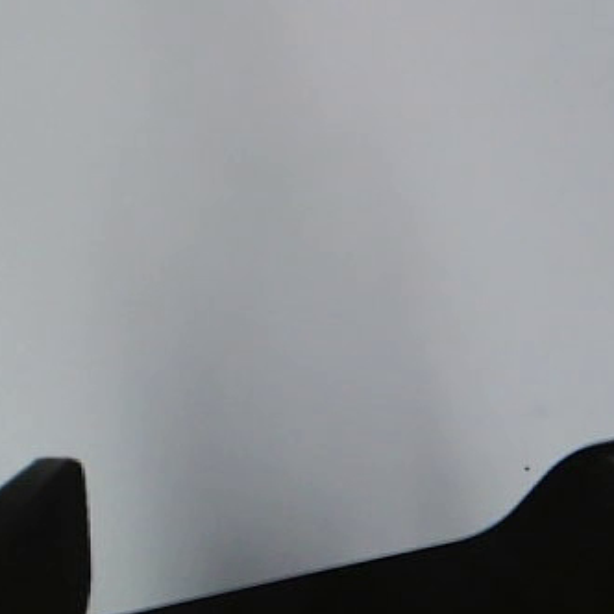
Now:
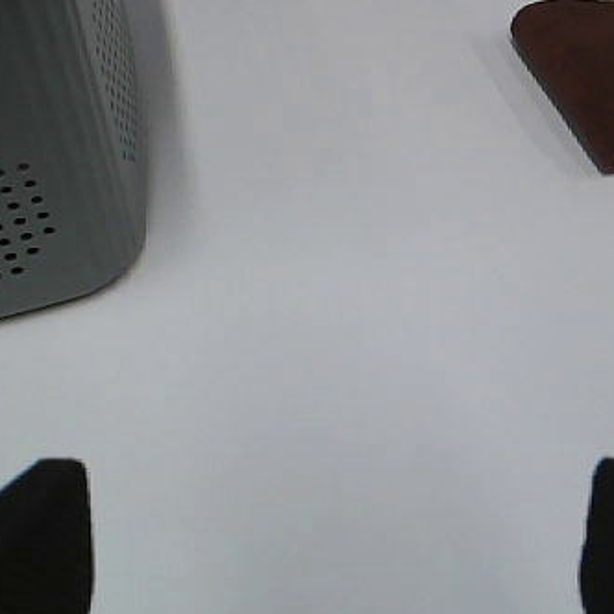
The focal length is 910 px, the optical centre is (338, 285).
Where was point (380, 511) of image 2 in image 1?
[308, 259]
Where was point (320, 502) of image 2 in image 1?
[246, 243]
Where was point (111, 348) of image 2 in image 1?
[3, 33]
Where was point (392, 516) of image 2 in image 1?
[322, 266]
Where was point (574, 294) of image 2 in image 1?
[545, 26]
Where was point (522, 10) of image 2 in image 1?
out of view
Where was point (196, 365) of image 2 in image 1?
[108, 67]
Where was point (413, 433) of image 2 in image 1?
[351, 175]
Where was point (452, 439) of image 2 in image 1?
[392, 185]
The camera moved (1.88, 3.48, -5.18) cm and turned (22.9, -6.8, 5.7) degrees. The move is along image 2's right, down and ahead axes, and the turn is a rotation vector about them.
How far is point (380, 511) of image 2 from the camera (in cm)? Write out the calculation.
Same point in image 1: (308, 259)
Lens distortion: small
Without the rotation = (308, 259) rotated by (-22.9, 6.8, -5.7) degrees = (436, 637)
Shift in y = 637 - 511 = 126 px
Pixels from centre = 637 - 285 = 352 px
Depth = (focal length × move down - pixels from centre × move ahead) / shift = (910 × 3.48 - 352 × (-5.18)) / 126 = (3166.8 - (-1823.36)) / 126 = 4990.16 / 126 = 39.6 cm
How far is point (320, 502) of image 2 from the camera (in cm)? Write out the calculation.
Same point in image 1: (246, 243)
Lens distortion: small
Without the rotation = (246, 243) rotated by (-22.9, 6.8, -5.7) degrees = (368, 625)
Shift in y = 625 - 502 = 123 px
Pixels from centre = 625 - 285 = 340 px
Depth = (focal length × move down - pixels from centre × move ahead) / shift = (910 × 3.48 - 340 × (-5.18)) / 123 = (3166.8 - (-1761.2)) / 123 = 4928 / 123 = 40.1 cm
